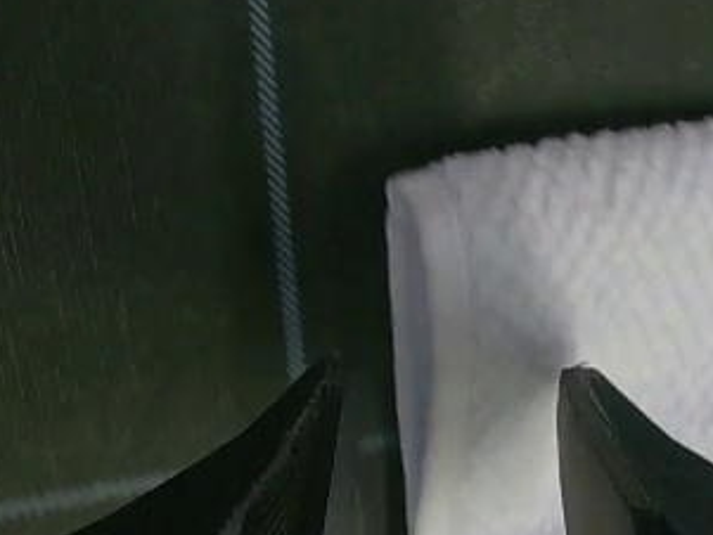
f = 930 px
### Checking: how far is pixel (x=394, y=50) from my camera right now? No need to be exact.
15 cm, roughly.

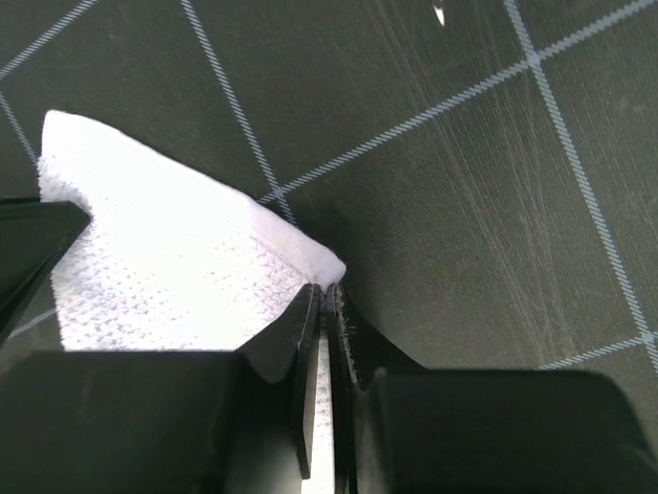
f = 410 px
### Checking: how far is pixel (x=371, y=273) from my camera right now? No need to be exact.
17 cm, roughly.

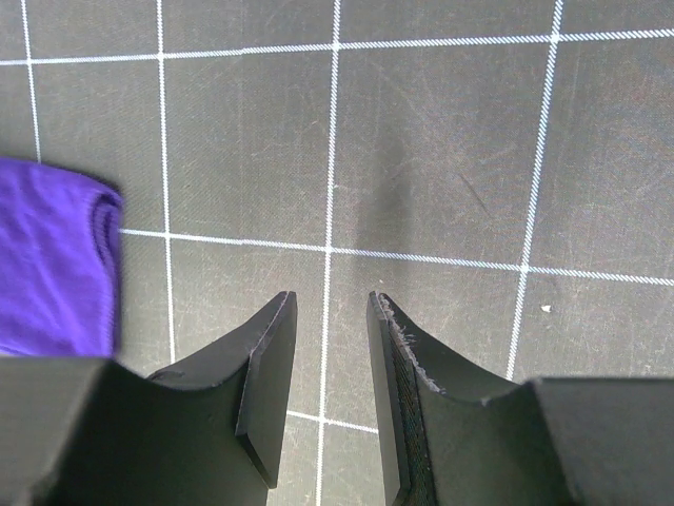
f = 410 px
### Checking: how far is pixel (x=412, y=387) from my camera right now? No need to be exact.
7 cm, roughly.

